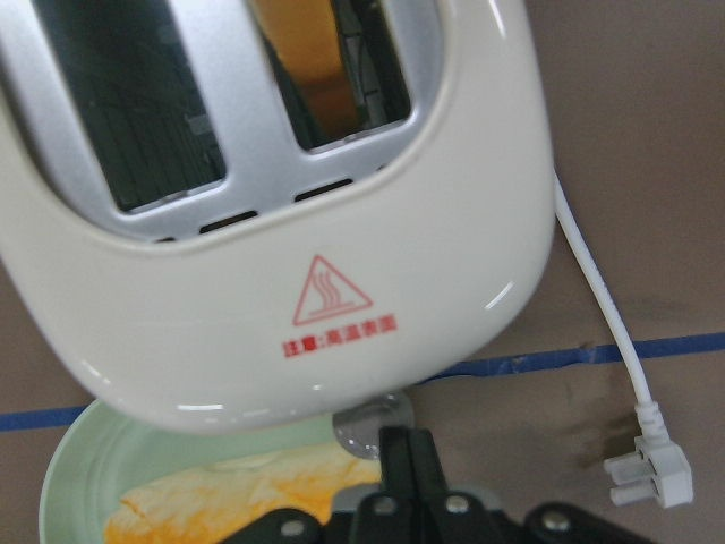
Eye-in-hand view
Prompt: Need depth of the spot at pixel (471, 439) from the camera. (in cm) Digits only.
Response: 28.5

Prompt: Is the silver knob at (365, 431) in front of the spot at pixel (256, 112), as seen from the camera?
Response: no

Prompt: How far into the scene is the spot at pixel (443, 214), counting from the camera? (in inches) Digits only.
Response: 4.4

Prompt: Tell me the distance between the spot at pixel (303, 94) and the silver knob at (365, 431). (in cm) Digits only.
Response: 9.0

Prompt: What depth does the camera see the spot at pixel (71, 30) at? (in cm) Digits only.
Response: 11.6

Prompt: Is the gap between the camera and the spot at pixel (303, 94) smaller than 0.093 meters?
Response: no

